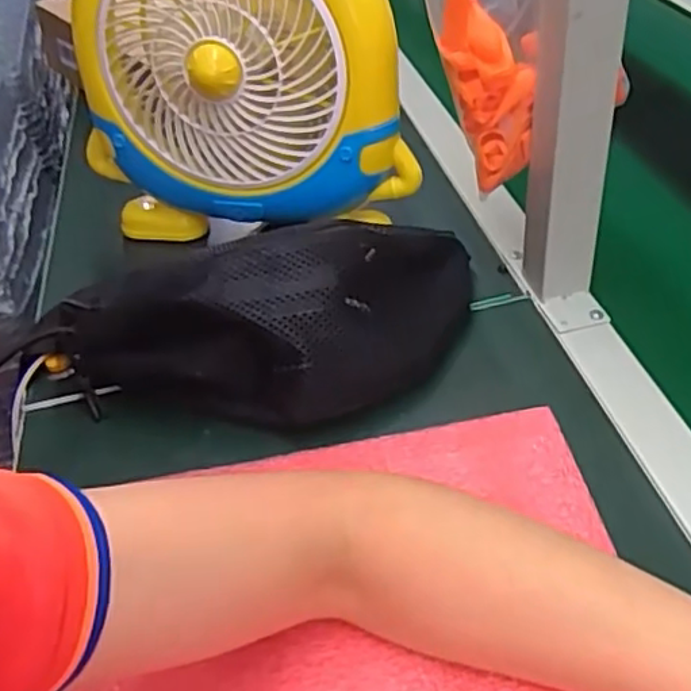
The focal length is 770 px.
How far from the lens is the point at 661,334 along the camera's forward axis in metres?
0.559

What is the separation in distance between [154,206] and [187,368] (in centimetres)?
20.8

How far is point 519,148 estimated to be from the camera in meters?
0.495

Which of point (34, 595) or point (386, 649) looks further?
point (386, 649)

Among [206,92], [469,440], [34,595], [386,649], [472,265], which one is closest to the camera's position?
[34,595]

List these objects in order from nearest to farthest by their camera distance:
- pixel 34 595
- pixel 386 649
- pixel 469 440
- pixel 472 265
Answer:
1. pixel 34 595
2. pixel 386 649
3. pixel 469 440
4. pixel 472 265

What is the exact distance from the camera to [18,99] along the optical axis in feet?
2.706

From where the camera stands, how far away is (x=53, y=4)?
0.894m

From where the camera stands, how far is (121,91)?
0.567 meters

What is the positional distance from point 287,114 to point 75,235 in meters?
0.249

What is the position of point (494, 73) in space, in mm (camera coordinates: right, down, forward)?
(94, -172, 464)

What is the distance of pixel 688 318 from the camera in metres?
0.552

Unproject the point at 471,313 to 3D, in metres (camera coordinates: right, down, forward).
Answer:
(0.090, -0.024, 0.542)

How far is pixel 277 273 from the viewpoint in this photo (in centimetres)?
46.4

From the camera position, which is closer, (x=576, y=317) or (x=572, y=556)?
(x=572, y=556)

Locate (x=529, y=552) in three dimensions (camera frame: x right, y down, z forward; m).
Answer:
(0.078, 0.085, 0.332)

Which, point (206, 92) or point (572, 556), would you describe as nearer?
point (572, 556)

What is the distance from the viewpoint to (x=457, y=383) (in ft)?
1.672

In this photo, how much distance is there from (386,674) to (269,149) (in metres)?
0.360

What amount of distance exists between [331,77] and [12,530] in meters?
0.366

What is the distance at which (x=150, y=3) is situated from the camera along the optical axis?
527mm

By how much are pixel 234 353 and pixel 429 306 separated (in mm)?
136

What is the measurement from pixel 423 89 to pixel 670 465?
0.627 m
